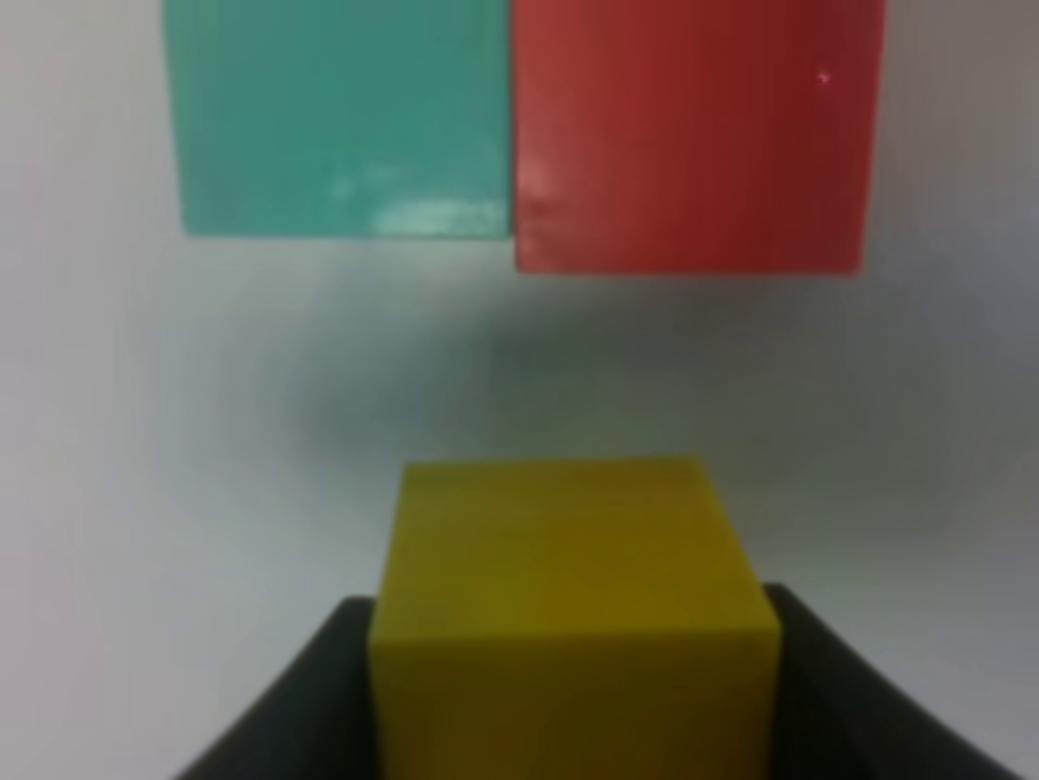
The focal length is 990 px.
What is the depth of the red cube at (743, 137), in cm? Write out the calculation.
Physical span ≈ 4.0 cm
Opposite edges: (513, 137), (872, 137)
Span in the image = 872 - 513 = 359 px
Depth = focal length * physical span / span in the image = 990 * 4.0 / 359 = 11.0 cm
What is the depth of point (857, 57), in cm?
10.9
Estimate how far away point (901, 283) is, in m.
0.150
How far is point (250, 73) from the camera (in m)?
0.112
